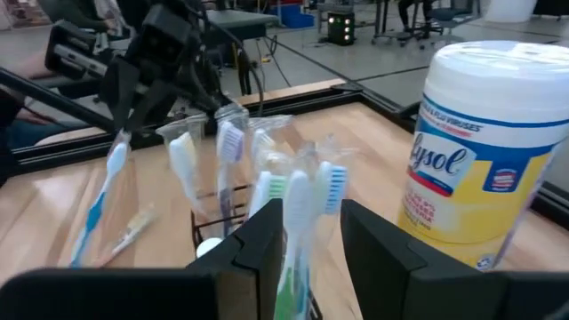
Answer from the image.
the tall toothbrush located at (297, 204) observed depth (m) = 0.145
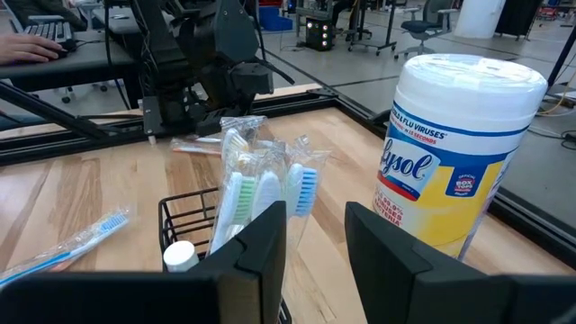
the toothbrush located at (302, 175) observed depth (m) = 0.155
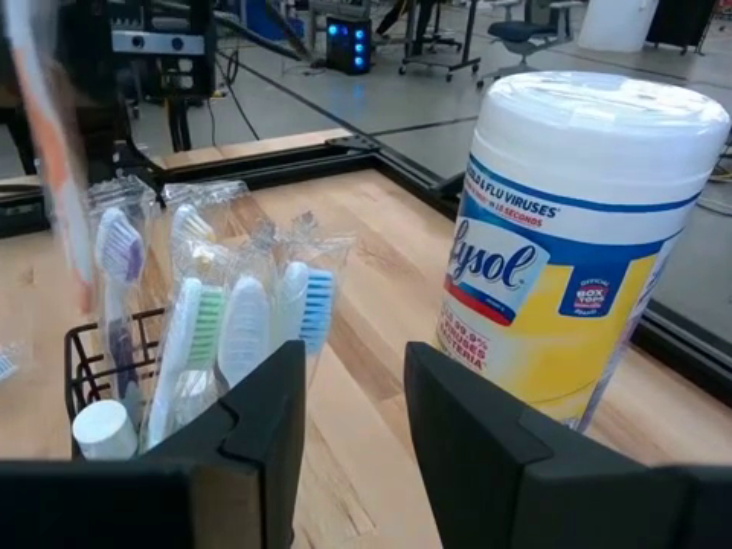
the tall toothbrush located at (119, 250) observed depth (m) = 0.187
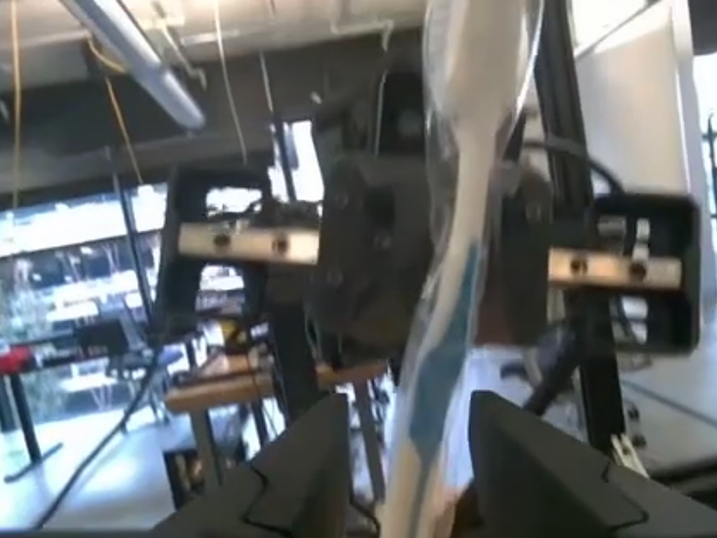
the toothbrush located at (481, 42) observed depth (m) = 0.098
